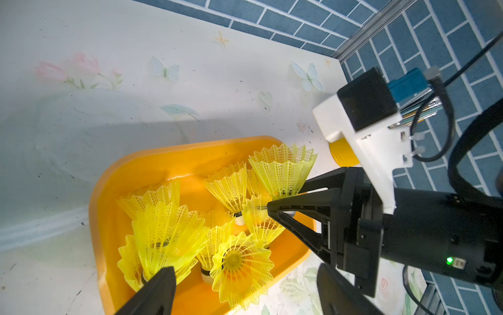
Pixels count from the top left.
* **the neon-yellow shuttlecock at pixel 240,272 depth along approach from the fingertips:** 6.8 centimeters
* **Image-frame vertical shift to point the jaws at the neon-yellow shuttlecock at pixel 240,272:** down
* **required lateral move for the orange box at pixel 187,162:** left
